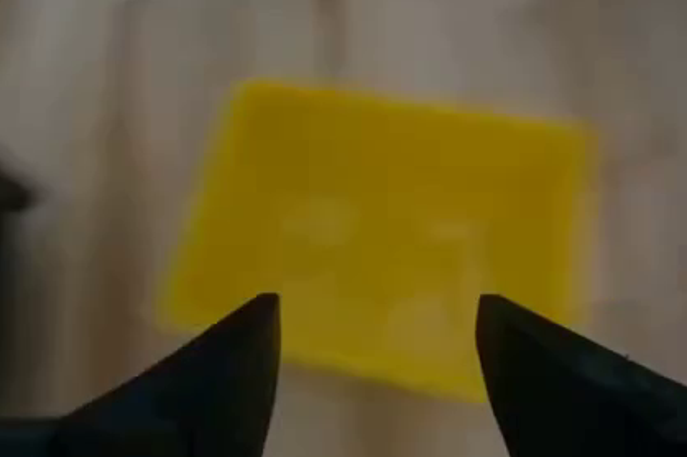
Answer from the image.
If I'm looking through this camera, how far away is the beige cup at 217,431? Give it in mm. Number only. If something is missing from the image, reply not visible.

not visible

